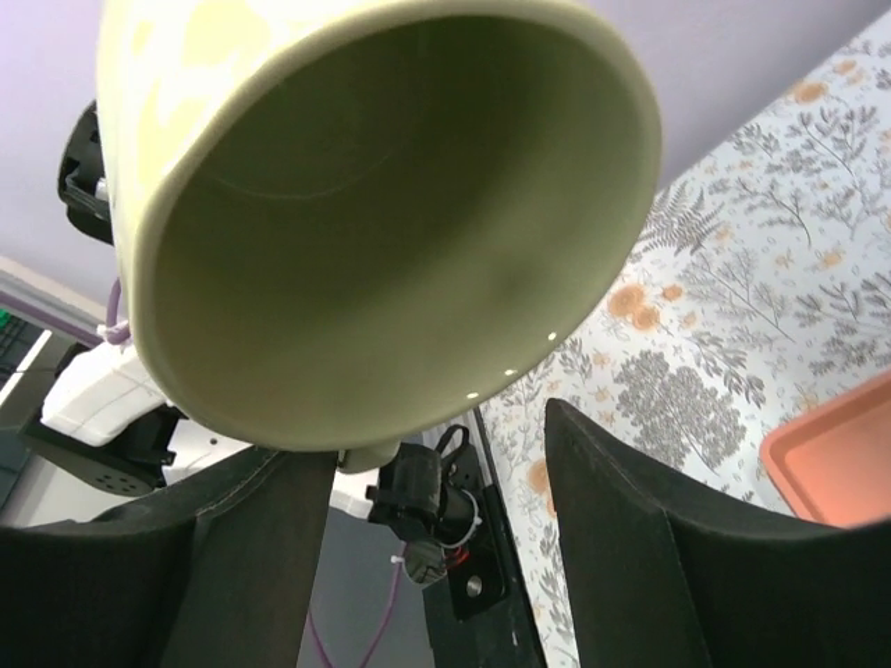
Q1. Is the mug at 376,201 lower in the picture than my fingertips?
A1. No.

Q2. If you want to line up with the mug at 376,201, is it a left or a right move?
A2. For alignment with the mug at 376,201, the direction of travel is left.

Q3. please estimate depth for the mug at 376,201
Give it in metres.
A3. The z-distance from the camera to the mug at 376,201 is 0.148 m.

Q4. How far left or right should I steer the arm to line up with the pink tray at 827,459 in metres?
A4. The lateral offset of the pink tray at 827,459 from the gripper fingertips is 0.279 m right.

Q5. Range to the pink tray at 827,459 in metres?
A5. Along the camera's viewing axis, the pink tray at 827,459 is 0.394 m out.

